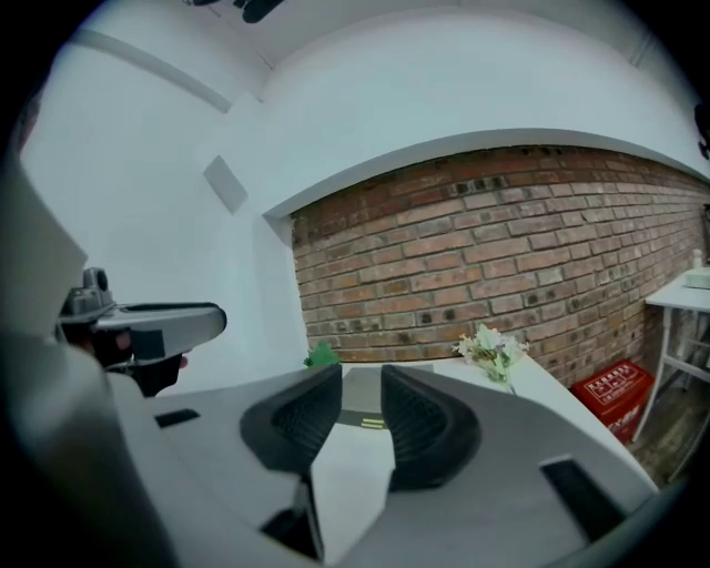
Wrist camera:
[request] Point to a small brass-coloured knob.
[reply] not in the image
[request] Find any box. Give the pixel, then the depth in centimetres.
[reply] [364, 406], 29.2 cm
